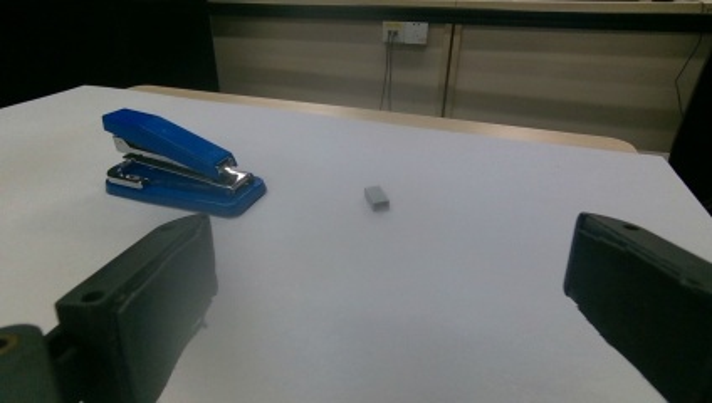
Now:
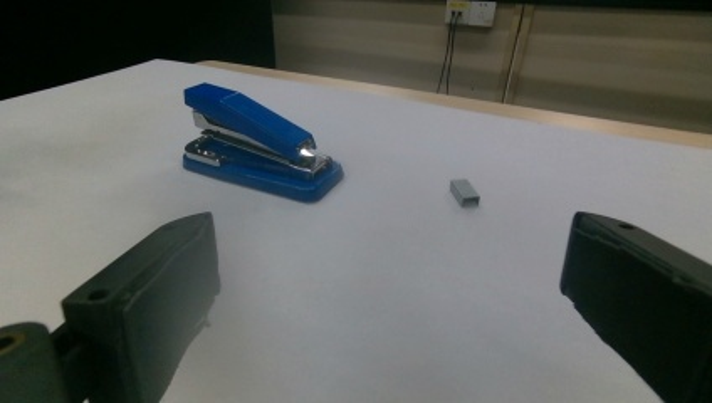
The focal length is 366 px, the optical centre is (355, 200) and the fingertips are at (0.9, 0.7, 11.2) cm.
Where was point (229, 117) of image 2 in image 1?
[150, 140]
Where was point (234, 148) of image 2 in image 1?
[157, 170]
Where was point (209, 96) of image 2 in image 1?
[129, 121]
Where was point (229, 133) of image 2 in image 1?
[152, 156]
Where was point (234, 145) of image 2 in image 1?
[157, 167]
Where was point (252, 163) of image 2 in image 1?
[175, 184]
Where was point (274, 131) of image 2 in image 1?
[194, 152]
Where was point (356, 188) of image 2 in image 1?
[278, 201]
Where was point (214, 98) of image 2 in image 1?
[134, 123]
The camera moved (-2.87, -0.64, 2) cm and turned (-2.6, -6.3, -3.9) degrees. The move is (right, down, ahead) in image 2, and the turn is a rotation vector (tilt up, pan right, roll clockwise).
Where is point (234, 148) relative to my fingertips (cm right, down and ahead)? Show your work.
Same point in image 1: (157, 170)
Lens distortion: small
With the camera's turn undone = (157, 170) rotated by (2.6, 6.3, 3.9) degrees = (208, 144)
Shift in x = 208 - 234 = -26 px
Pixels from centre = 208 - 355 = -147 px
Depth = (focal length * move right - pixels from centre * move ahead) / shift = (366 * (-2.87) - (-147) * 2) / (-26) = (-1050.42 - (-294)) / (-26) = -756.42 / (-26) = 29.1 cm
Right of the camera = (x - centre x) * depth / focal length = (234 - 355) * 29.1 / 366 = -9.6 cm
Down from the camera = (y - centre y) * depth / focal length = (148 - 200) * 29.1 / 366 = -4.1 cm
Offset = (right, down, depth) - fingertips = (-9.6, -4.1, 29.1) - (0.9, 0.7, 11.2) = (-10.5, -4.8, 17.9) cm
Would the fingertips close on that exact spot? no
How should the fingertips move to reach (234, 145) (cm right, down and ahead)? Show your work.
Same point in image 1: (157, 167)
Lens distortion: small
With the camera's turn undone = (157, 167) rotated by (2.6, 6.3, 3.9) degrees = (208, 141)
Shift in x = 208 - 234 = -26 px
Pixels from centre = 208 - 355 = -147 px
Depth = (focal length * move right - pixels from centre * move ahead) / shift = (366 * (-2.87) - (-147) * 2) / (-26) = (-1050.42 - (-294)) / (-26) = -756.42 / (-26) = 29.1 cm
Right of the camera = (x - centre x) * depth / focal length = (234 - 355) * 29.1 / 366 = -9.6 cm
Down from the camera = (y - centre y) * depth / focal length = (145 - 200) * 29.1 / 366 = -4.4 cm
Offset = (right, down, depth) - fingertips = (-9.6, -4.4, 29.1) - (0.9, 0.7, 11.2) = (-10.5, -5.1, 17.9) cm
Would the fingertips close on that exact spot? no
